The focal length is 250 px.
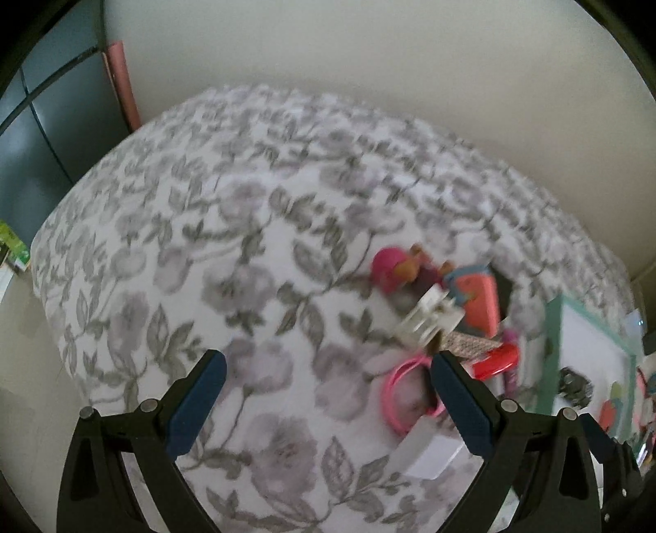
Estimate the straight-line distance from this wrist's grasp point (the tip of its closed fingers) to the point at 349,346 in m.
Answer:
0.10

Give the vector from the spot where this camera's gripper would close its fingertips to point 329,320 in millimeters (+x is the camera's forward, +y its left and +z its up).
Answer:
(102, -2, -1)

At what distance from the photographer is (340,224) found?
0.28 m

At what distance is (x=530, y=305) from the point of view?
23.6cm

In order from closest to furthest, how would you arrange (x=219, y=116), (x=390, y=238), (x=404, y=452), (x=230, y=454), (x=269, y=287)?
(x=404, y=452) < (x=230, y=454) < (x=269, y=287) < (x=390, y=238) < (x=219, y=116)

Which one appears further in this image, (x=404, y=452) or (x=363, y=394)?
(x=363, y=394)

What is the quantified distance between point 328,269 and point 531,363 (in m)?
0.26

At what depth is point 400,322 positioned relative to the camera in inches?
9.12

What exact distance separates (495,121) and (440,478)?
582 millimetres

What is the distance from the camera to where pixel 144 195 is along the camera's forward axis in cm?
32.2

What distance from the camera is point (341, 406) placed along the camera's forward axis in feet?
0.65

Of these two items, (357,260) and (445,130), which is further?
(445,130)

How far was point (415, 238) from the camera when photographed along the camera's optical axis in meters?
0.28

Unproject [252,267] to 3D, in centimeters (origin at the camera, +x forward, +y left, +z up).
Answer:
(25.7, 7.8, 1.5)

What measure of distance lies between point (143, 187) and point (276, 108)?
0.31 meters

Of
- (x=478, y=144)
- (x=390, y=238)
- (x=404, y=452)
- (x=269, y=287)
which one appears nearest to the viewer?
(x=404, y=452)

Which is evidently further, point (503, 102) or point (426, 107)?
point (426, 107)

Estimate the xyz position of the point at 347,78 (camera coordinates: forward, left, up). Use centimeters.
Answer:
(43.8, -4.7, 46.6)

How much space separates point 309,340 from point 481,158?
1.427ft

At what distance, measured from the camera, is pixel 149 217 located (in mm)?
297

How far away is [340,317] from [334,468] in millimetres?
140

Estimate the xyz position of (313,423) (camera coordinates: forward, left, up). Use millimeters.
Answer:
(190, 11, -120)

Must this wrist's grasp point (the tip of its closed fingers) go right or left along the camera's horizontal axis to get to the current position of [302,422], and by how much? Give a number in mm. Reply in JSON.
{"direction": "left", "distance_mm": 20}

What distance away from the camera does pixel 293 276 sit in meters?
0.25

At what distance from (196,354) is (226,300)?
0.205 ft

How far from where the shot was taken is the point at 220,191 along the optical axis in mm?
312

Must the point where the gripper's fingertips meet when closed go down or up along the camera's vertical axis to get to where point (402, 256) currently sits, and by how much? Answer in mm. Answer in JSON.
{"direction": "up", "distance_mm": 58}
